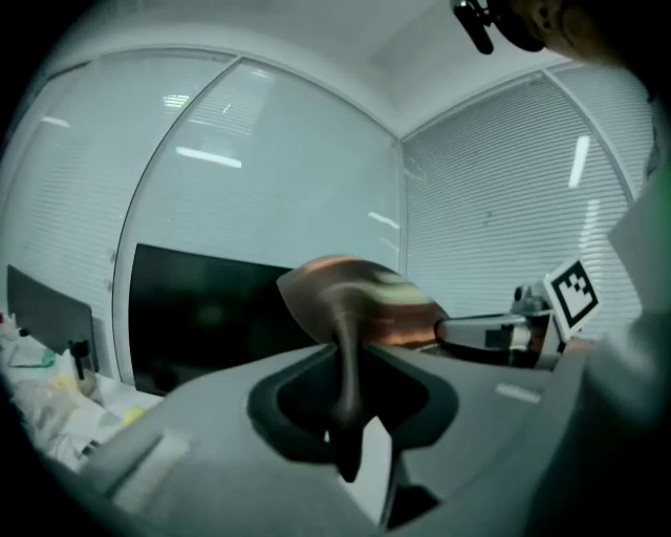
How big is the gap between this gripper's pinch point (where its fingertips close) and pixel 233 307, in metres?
0.315

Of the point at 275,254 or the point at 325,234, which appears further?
the point at 325,234

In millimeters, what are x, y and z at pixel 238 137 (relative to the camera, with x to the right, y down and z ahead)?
(-379, -490, 438)

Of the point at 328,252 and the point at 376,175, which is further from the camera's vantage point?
the point at 376,175

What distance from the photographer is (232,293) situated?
310 mm

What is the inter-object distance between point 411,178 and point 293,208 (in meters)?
0.770

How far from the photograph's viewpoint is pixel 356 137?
29.59 inches

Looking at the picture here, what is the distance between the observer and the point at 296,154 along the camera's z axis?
56.5 centimetres

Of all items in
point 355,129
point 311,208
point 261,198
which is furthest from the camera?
point 355,129

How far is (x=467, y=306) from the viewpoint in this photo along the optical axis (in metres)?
0.545

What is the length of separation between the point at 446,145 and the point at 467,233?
0.556 m

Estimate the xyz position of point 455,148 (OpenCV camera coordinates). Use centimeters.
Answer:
(63.1, -64.6, 62.0)

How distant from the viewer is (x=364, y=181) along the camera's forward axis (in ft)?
2.488

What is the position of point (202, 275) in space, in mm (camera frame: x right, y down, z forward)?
(-295, 17, 281)

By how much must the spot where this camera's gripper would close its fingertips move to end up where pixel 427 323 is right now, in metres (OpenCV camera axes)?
(0.097, 0.014, 0.058)

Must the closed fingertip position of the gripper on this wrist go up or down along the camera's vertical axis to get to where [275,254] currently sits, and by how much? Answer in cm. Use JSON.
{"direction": "up", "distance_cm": 9.8}

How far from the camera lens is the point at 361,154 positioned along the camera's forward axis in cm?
76.0

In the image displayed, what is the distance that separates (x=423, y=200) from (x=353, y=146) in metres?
0.485

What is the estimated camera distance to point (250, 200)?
0.475 meters

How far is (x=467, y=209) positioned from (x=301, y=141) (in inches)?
31.60

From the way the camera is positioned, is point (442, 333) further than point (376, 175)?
No

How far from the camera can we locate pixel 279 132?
0.522 meters

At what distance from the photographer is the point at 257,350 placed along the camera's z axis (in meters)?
0.322

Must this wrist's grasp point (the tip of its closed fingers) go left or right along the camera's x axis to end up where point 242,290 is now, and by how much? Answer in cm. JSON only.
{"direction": "left", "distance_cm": 22.5}

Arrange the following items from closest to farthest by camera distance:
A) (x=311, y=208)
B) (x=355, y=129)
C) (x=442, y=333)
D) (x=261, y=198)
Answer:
1. (x=442, y=333)
2. (x=261, y=198)
3. (x=311, y=208)
4. (x=355, y=129)

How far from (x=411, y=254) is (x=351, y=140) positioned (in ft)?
2.343

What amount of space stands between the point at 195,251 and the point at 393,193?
1.003m
